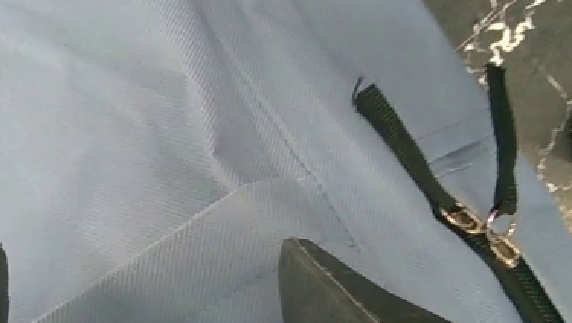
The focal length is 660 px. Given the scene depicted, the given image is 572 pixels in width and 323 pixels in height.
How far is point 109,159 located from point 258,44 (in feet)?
0.195

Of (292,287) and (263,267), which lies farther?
(263,267)

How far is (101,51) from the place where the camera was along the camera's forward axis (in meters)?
0.208

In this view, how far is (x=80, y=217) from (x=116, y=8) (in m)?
0.068

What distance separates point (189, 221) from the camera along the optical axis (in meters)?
0.191

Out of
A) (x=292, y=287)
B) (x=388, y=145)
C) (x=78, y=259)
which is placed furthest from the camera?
(x=388, y=145)

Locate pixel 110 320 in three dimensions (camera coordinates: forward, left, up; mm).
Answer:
(196, 54, -49)

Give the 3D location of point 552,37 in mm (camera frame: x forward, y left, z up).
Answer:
(332, -120, 57)

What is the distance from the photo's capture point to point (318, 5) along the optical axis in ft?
0.773

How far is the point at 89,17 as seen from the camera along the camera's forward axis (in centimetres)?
21.1

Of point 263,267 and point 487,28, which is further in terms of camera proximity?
point 487,28

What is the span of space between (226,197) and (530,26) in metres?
0.205

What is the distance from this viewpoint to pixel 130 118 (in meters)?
0.198

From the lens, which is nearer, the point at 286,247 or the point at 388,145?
the point at 286,247

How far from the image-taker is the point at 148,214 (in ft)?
0.633

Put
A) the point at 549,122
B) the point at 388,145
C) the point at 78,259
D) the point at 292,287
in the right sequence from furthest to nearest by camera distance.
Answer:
the point at 549,122 → the point at 388,145 → the point at 78,259 → the point at 292,287

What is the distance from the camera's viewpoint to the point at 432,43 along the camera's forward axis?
0.258m

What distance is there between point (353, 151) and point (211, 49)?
0.056m

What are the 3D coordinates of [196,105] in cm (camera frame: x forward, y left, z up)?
(19.5, 2.7, 1.6)

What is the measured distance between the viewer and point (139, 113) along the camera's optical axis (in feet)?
0.649

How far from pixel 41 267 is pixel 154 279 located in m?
0.038

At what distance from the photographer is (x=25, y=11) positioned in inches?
8.66

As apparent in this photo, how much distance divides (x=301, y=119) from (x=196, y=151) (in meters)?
0.038
